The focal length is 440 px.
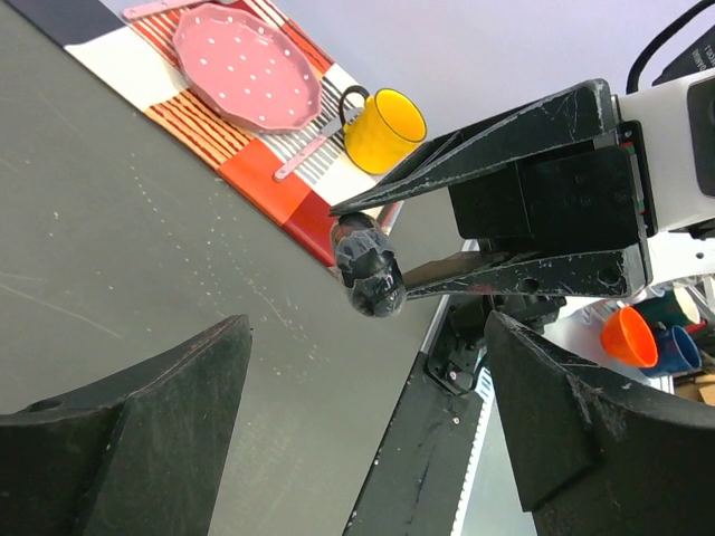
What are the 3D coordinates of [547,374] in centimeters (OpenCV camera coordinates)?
(4.2, 2.4, 9.8)

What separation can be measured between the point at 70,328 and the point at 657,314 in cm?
94.8

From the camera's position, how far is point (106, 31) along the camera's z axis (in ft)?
1.549

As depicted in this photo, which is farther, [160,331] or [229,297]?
[229,297]

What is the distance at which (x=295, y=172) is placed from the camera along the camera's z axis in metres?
0.547

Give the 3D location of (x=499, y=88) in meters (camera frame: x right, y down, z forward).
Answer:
(0.216, -0.285, 0.687)

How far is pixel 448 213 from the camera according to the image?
708 millimetres

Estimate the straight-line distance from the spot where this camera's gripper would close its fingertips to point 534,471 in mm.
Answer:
67

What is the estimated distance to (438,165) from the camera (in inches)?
7.57

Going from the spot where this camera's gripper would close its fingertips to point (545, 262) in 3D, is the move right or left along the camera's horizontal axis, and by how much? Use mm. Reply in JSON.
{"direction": "right", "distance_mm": 78}

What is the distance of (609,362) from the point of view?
2.650 feet

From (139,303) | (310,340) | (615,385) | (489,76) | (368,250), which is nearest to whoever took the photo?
(615,385)

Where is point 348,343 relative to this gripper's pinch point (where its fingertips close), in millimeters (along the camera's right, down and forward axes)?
(-18, 65, 342)

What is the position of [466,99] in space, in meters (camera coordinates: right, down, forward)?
(0.170, -0.278, 0.716)

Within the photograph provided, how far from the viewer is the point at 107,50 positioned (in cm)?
46.3

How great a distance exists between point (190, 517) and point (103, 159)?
1.345 feet

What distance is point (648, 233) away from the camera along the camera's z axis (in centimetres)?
18.0

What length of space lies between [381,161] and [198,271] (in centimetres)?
30.4

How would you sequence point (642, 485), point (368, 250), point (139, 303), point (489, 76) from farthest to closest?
point (489, 76) → point (139, 303) → point (368, 250) → point (642, 485)

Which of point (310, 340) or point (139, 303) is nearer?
point (139, 303)

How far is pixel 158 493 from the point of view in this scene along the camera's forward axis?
0.085 meters

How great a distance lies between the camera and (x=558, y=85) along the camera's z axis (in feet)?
2.148

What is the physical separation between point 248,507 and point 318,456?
0.079 m

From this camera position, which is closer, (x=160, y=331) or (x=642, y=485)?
(x=642, y=485)

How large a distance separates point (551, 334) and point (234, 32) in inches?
26.24

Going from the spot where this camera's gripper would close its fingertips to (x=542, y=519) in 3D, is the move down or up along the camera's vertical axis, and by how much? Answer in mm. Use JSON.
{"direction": "down", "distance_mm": 40}

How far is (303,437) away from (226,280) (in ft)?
0.559
